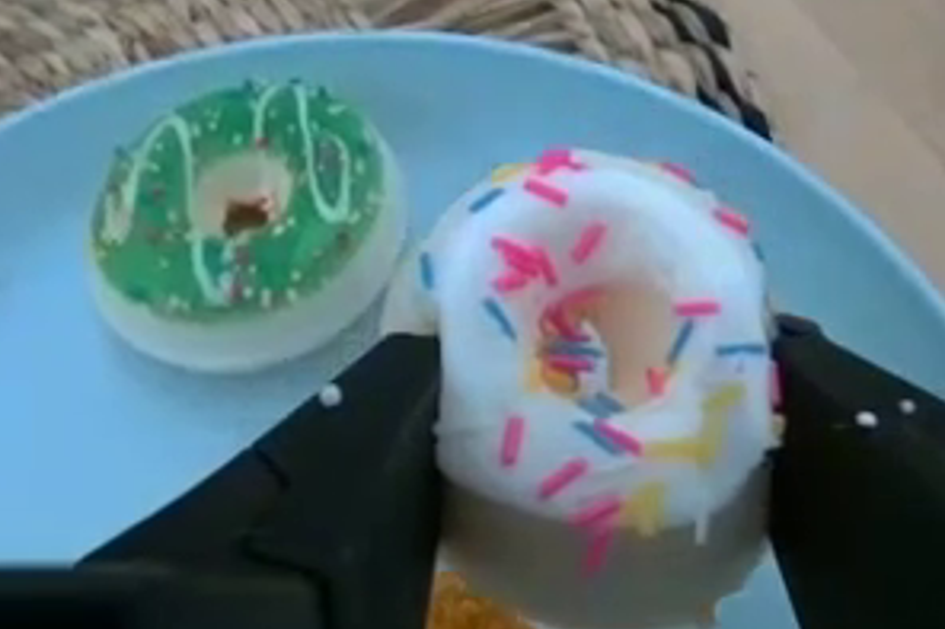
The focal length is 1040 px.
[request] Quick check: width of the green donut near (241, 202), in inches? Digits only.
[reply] 1.7
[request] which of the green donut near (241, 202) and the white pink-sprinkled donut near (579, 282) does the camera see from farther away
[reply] green donut
